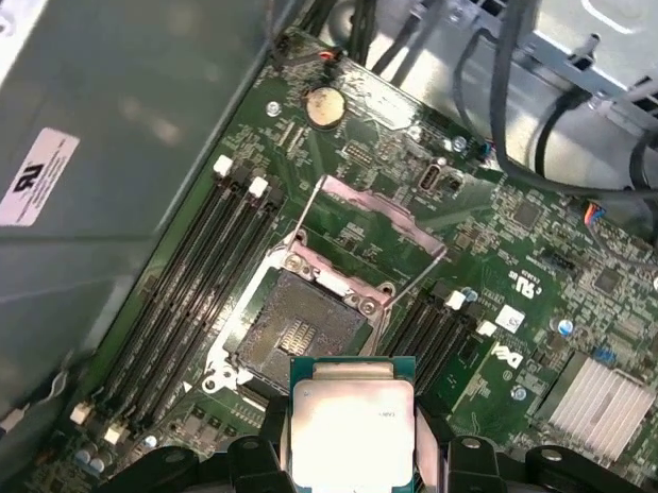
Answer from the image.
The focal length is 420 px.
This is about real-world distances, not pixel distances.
**Question:** How far is the spot at pixel 57,154 located from the spot at pixel 442,270?
**Answer:** Best guess: 18.2 cm.

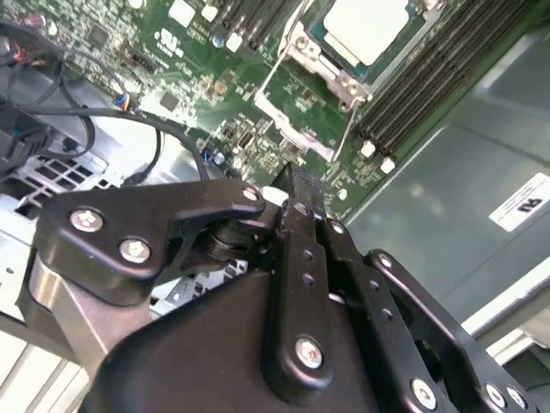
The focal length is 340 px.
**Question:** How far is the spot at pixel 166,393 located from the spot at pixel 425,212?
**Answer:** Best guess: 19.6 cm.

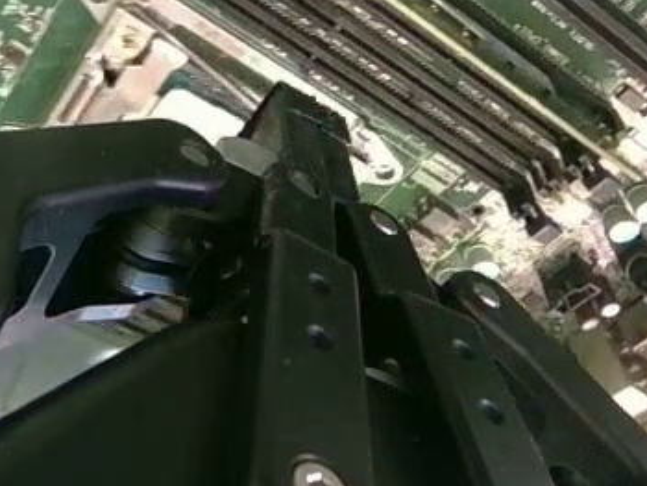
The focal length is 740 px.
**Question:** How far is the spot at pixel 572,392 located from the spot at pixel 511,10?
**Answer:** Best guess: 10.9 cm.

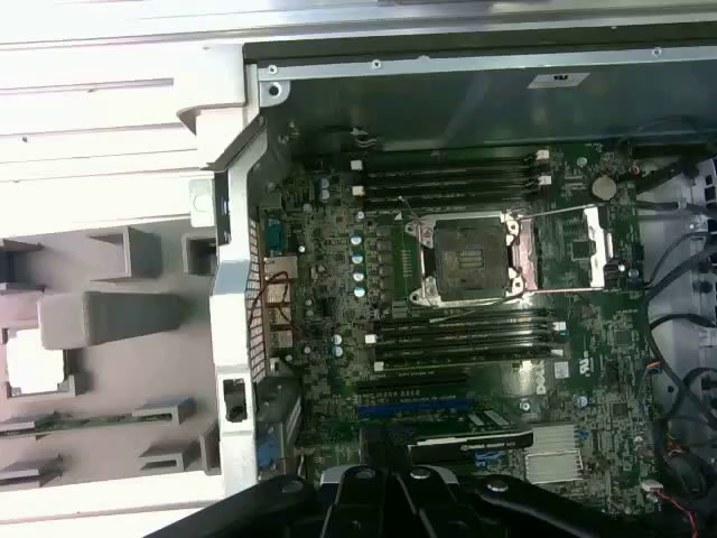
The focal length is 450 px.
**Question:** How far is the spot at pixel 701,350 located from the spot at pixel 629,466?
**Answer:** Best guess: 12.0 cm.

